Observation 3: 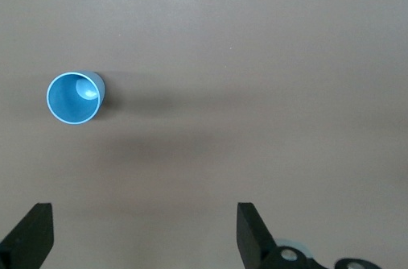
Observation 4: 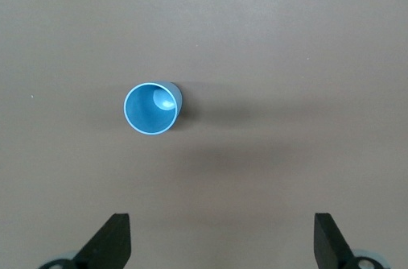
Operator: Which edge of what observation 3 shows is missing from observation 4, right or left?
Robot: right
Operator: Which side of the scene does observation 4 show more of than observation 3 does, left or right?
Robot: left
